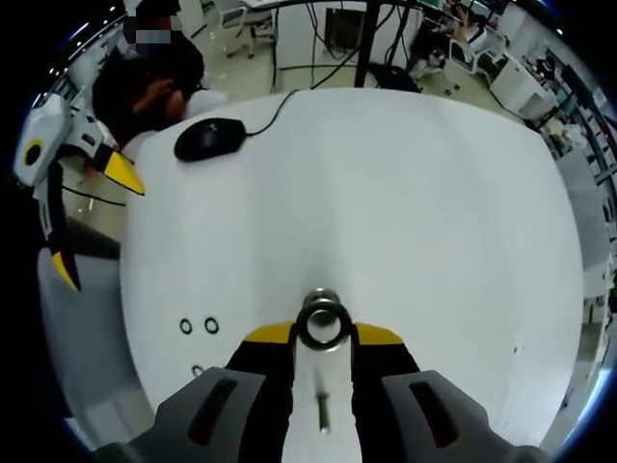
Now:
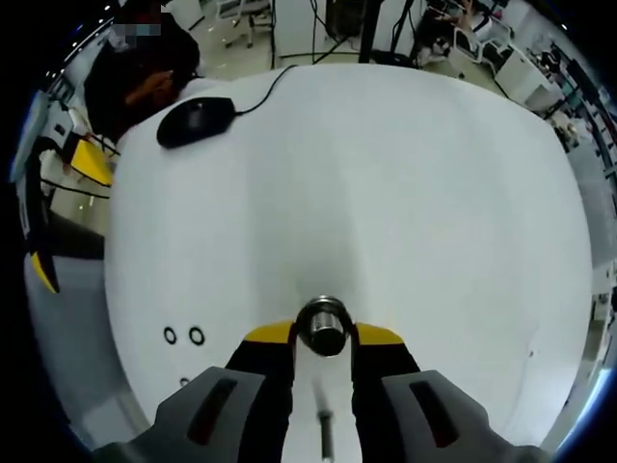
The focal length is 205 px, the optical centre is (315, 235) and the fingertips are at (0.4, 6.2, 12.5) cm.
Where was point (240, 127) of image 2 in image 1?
[250, 148]
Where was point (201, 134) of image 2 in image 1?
[214, 152]
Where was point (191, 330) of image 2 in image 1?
[206, 320]
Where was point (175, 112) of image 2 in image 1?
[191, 130]
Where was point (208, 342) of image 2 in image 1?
[222, 330]
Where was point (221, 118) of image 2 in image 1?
[232, 138]
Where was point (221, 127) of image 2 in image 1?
[233, 147]
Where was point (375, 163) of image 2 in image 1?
[365, 181]
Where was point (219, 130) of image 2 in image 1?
[231, 149]
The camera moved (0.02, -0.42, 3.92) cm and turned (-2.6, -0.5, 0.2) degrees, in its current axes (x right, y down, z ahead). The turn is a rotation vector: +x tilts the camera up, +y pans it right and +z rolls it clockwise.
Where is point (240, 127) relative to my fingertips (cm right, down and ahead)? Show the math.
In image 1: (250, 148)
Lens distortion: too large to triangulate
Depth by eye ≈ 19.0 cm
Right of the camera ≈ -8.1 cm
Down from the camera ≈ -11.7 cm
From the fingertips = (right, down, depth) - fingertips = (-8.1, -11.7, 19.0) - (0.4, 6.2, 12.5) = (-8.5, -17.9, 6.5) cm
Would the fingertips close on that exact spot? no
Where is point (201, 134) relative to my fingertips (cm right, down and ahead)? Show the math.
In image 1: (214, 152)
Lens distortion: too large to triangulate
Depth by eye ≈ 17.9 cm
Right of the camera ≈ -12.5 cm
Down from the camera ≈ -11.1 cm
From the fingertips = (right, down, depth) - fingertips = (-12.5, -11.1, 17.9) - (0.4, 6.2, 12.5) = (-12.9, -17.3, 5.4) cm
Would the fingertips close on that exact spot? no
